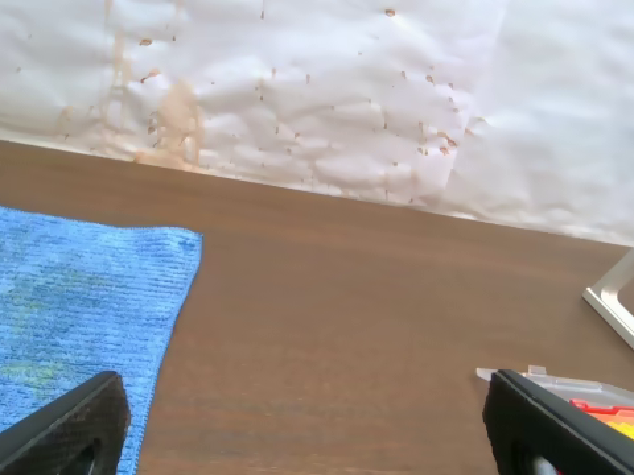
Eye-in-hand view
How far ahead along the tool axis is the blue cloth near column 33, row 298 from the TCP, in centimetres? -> 19.1
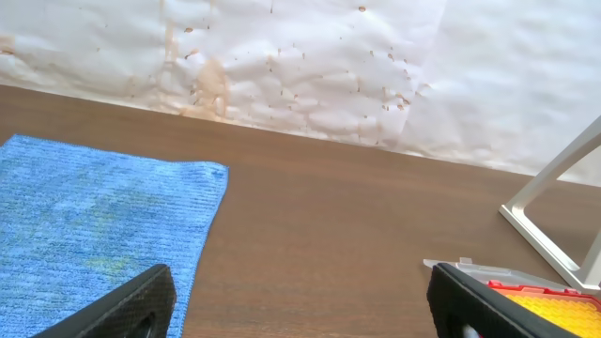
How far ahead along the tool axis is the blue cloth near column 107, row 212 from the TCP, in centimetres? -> 19.1
